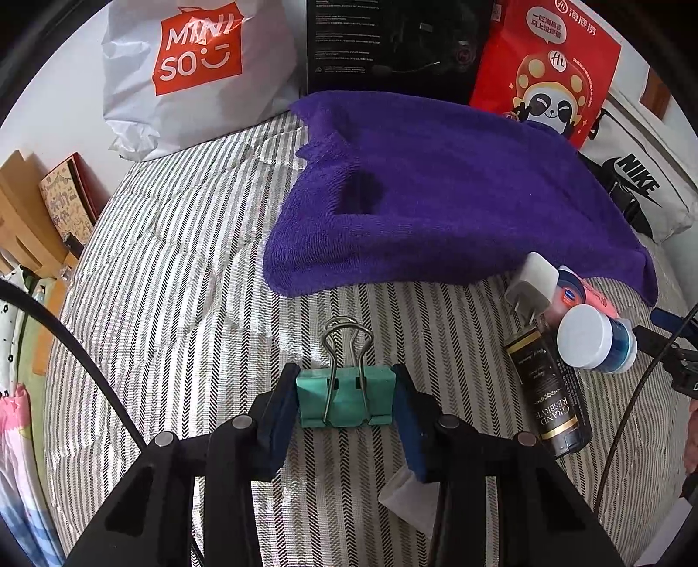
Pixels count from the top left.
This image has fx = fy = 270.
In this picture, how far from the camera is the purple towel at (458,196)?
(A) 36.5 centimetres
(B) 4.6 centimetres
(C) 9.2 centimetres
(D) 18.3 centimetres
(D)

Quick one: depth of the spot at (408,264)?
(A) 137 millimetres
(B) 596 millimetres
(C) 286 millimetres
(A)

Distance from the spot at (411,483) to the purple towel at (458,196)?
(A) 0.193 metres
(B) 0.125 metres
(A)

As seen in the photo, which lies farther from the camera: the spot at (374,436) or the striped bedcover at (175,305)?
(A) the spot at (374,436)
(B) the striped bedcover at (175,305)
(B)

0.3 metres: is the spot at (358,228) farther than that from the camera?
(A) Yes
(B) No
(B)

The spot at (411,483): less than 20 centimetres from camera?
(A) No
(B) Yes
(B)

